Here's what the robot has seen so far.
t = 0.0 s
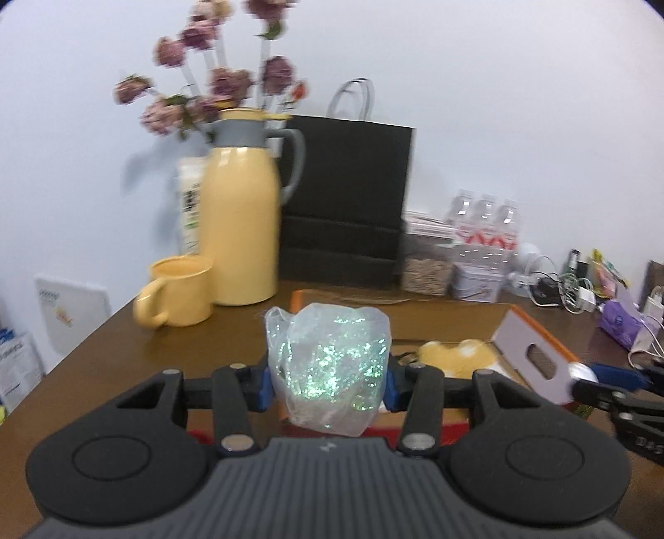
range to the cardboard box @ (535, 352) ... 34.2 centimeters
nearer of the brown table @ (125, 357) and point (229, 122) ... the brown table @ (125, 357)
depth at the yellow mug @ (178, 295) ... 38.9 centimeters
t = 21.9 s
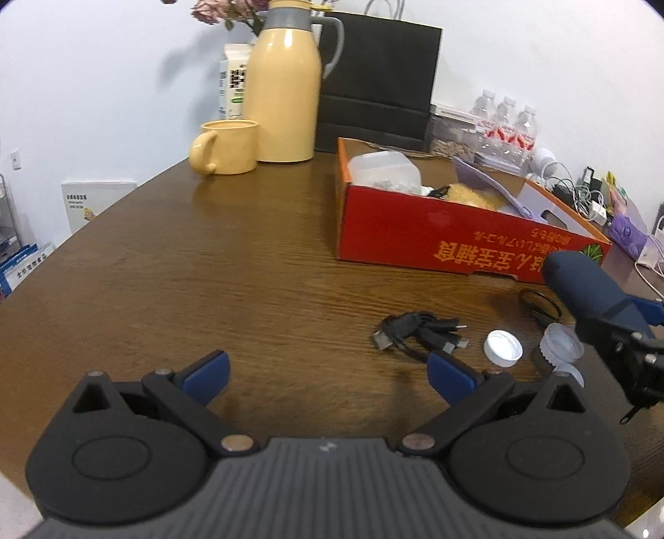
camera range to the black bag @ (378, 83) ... 54.6 centimeters
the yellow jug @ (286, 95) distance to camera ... 45.1 centimeters
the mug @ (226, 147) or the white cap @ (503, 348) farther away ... the mug
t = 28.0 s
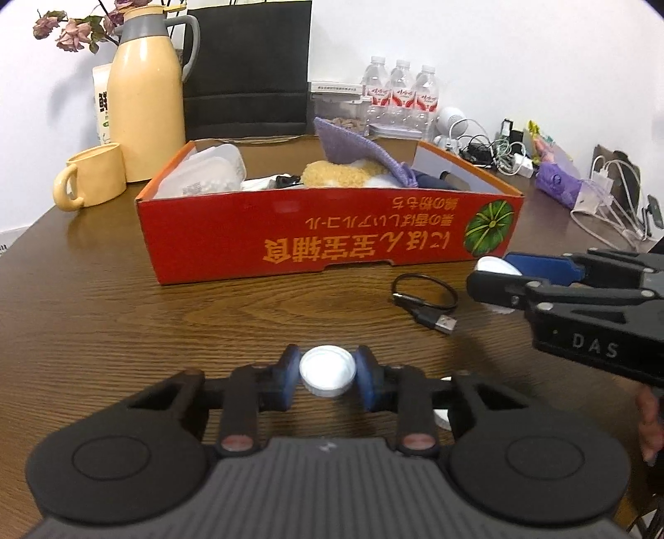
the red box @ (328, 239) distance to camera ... 22.4 centimeters
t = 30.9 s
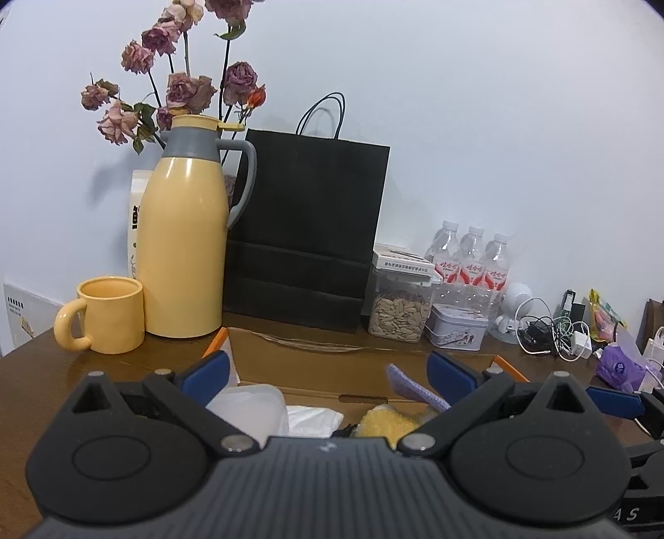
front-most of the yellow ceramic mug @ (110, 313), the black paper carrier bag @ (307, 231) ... the yellow ceramic mug
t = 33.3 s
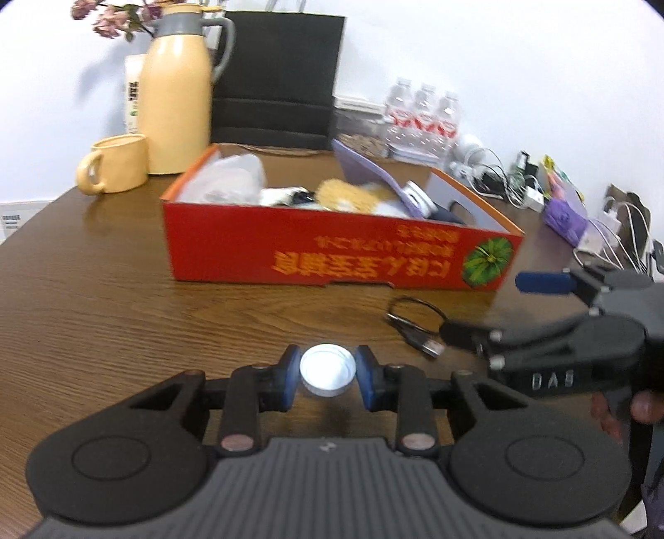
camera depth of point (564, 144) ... 69.7 centimeters
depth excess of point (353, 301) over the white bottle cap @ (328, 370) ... 11.0 centimeters
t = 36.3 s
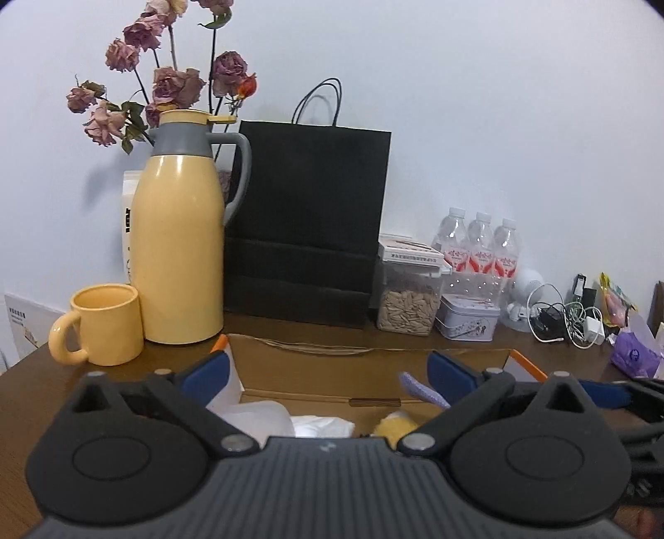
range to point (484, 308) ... 49.7 centimeters
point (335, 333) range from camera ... 49.1 centimeters
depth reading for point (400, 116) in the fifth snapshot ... 62.7 centimeters
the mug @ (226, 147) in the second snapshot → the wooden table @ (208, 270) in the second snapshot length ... 26.3 centimeters
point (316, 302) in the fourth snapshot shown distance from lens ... 52.8 centimeters
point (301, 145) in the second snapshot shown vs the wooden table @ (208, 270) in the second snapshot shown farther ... point (301, 145) in the second snapshot shown
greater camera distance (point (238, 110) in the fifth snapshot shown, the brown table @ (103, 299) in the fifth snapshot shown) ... point (238, 110) in the fifth snapshot shown
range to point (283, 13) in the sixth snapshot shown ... 47.4 centimeters
